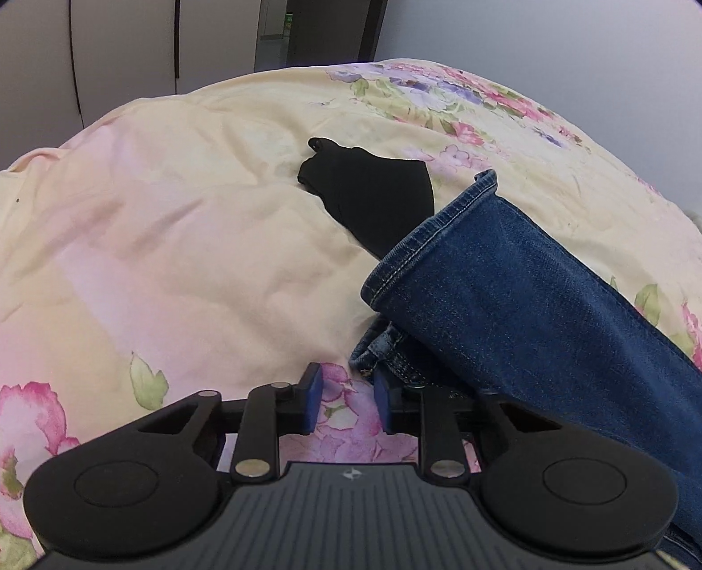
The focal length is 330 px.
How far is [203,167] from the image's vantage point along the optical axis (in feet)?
0.709

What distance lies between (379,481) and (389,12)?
2445 mm

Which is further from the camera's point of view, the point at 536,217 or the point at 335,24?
the point at 335,24

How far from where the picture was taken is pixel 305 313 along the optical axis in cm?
16.8

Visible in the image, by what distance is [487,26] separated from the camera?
4.548 feet

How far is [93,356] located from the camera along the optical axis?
11.8 cm

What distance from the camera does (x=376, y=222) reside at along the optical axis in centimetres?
22.5

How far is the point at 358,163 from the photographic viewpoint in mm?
266

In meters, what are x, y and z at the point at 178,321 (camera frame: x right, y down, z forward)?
(-0.084, 0.018, 0.146)

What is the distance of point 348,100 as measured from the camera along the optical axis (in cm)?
35.6

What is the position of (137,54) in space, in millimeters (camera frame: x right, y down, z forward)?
(-792, -865, 813)

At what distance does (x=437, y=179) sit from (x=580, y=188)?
276 mm

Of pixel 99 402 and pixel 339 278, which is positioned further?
pixel 339 278

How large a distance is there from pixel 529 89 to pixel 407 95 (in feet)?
5.543

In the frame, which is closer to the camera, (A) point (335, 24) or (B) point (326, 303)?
(B) point (326, 303)

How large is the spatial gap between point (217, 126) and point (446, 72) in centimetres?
62.2

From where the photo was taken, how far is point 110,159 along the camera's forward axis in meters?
0.189
